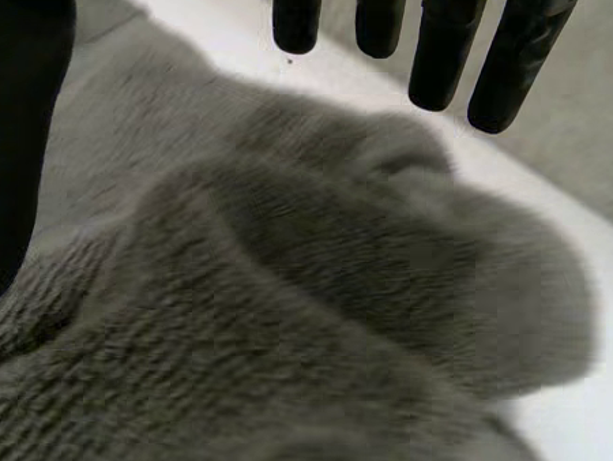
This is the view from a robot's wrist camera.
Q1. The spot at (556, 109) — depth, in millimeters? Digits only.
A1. 588

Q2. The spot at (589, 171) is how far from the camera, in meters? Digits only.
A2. 0.588

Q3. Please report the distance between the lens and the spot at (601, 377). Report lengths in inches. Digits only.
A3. 14.5

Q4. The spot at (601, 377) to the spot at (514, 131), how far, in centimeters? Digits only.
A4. 32.1

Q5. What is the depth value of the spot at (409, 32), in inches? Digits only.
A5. 25.0

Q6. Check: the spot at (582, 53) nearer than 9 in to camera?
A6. no

